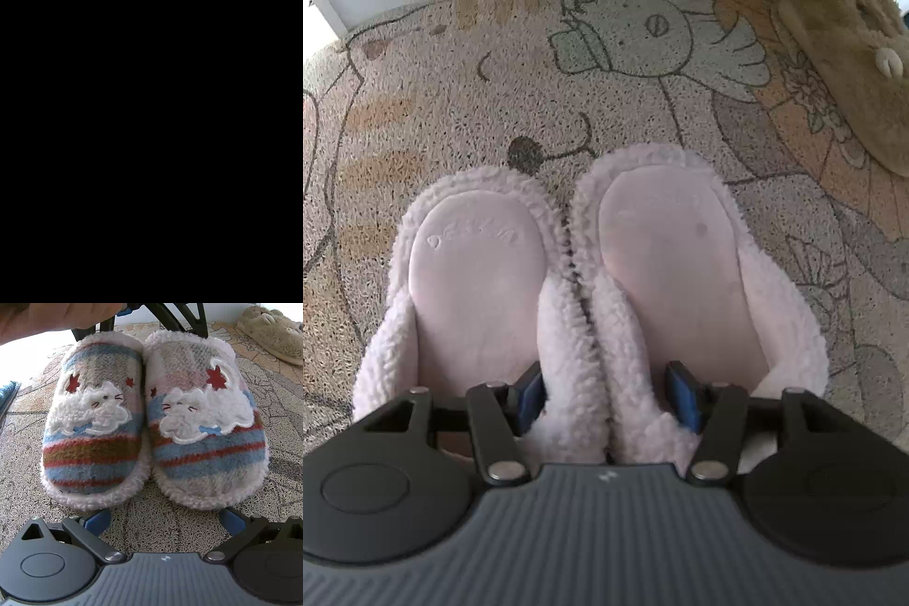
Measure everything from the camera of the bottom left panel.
Input: Please report the distance between the lens and the surface at (222, 362).
Output: About 10.7 cm from the camera.
Input: How far from the camera would you say the surface at (188, 462) is?
Output: That's 10.9 cm.
Input: Has the surface at (261, 590) got more than 1 cm of space between it and the camera? (Y/N)
Output: Y.
Input: How far is the surface at (89, 472) from me, looking through this camera?
Output: Around 10.9 cm.
Input: Need depth of the surface at (197, 433) from the camera.
Output: The depth is 10.6 cm.
Input: For the log: distance between the surface at (197, 433) and the surface at (243, 483)?
Output: It comes to 4.6 cm.
Input: Tell me the distance from the camera to the surface at (243, 483).
Output: About 10.4 cm from the camera.
